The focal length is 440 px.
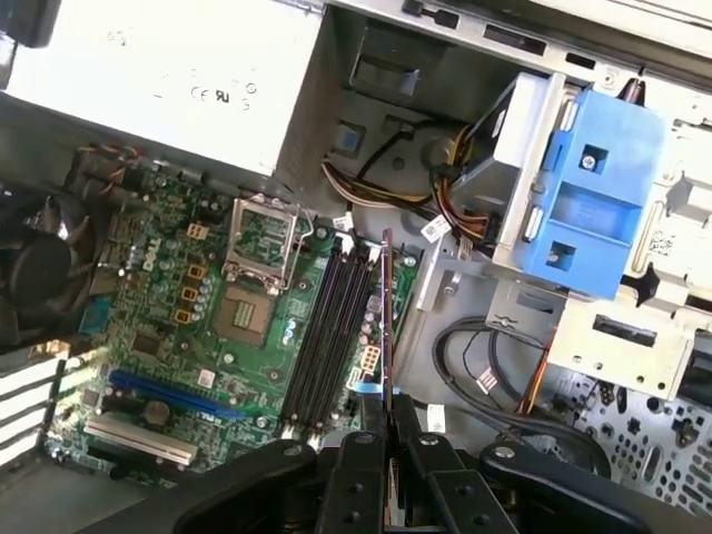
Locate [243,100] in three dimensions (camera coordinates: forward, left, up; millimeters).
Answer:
(197, 51, 77)

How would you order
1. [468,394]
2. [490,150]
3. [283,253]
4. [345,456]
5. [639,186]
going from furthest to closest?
[468,394]
[283,253]
[490,150]
[639,186]
[345,456]

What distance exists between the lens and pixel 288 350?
0.347 meters

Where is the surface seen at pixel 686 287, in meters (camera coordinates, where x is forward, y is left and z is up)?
(0.190, -0.144, -0.007)

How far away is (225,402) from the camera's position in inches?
13.76

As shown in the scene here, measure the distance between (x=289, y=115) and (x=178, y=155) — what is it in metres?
0.078

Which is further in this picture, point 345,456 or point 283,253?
point 283,253

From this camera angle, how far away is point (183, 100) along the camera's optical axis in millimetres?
198

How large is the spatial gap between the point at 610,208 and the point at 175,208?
29.6cm

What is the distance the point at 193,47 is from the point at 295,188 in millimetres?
90

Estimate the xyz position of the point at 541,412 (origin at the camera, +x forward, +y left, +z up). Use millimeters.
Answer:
(317, -134, -102)

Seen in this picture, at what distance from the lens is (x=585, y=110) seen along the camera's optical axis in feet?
0.602

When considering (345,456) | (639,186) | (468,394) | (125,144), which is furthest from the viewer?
(468,394)

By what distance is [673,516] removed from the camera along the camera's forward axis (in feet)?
0.258

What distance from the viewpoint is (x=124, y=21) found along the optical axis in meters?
0.197

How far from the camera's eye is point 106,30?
197 mm

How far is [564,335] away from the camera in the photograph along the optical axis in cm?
19.7

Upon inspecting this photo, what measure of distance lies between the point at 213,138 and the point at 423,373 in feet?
0.814

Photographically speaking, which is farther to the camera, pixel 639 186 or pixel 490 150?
pixel 490 150

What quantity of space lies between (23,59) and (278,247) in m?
0.189

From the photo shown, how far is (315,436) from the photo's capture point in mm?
334

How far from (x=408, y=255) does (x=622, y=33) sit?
19.6cm

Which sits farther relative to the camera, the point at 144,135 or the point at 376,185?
the point at 376,185
